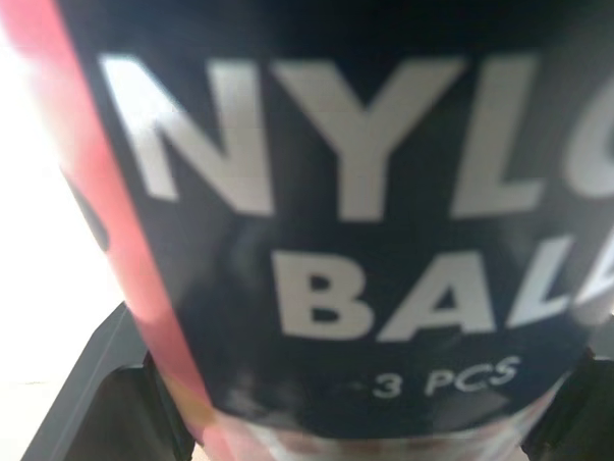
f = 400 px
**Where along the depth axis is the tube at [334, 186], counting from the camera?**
It's roughly 37 mm from the lens.

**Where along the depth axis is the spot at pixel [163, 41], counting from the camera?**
It's roughly 32 mm from the lens.

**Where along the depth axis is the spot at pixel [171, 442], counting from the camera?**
It's roughly 65 mm from the lens.

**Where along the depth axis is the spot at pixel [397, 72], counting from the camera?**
It's roughly 32 mm from the lens.

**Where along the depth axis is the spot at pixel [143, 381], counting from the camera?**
It's roughly 59 mm from the lens.

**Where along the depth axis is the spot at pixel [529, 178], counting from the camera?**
It's roughly 37 mm from the lens.

